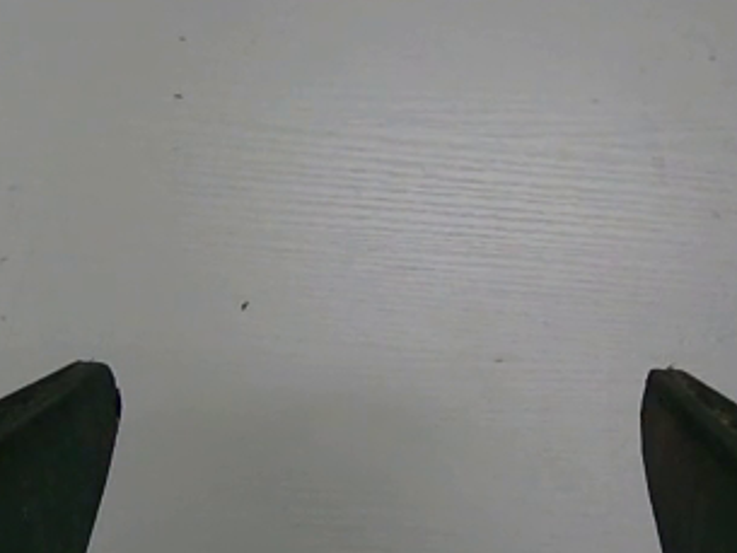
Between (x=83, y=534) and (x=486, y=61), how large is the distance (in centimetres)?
32.4

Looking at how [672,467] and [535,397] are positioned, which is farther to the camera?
[535,397]

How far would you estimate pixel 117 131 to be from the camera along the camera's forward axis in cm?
41.4

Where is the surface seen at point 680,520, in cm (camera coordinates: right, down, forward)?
(4.2, 3.3, 12.6)

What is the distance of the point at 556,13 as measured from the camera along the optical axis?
425 millimetres

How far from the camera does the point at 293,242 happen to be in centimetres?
40.7

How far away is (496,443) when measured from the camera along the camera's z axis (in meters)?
0.395

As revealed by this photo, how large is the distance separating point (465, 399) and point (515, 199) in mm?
89

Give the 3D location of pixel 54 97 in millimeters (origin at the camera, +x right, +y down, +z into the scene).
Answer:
(-135, -77, 416)

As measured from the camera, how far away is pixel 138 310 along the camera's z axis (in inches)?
15.82

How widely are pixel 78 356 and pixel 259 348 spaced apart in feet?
0.246

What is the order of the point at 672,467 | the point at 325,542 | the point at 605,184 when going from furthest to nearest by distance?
the point at 605,184
the point at 325,542
the point at 672,467

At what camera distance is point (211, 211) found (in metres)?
0.409

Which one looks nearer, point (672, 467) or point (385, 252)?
point (672, 467)

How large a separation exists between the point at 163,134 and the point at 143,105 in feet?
0.051

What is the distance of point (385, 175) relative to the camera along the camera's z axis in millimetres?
412

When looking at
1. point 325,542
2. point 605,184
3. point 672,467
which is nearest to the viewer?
point 672,467

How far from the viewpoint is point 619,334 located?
40.3cm

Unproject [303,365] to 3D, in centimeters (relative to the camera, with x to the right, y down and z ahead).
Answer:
(-2.7, 3.7, 39.9)

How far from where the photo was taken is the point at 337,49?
42.1cm

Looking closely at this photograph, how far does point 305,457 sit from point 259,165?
0.126m

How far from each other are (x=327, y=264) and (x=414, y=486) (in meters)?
0.100
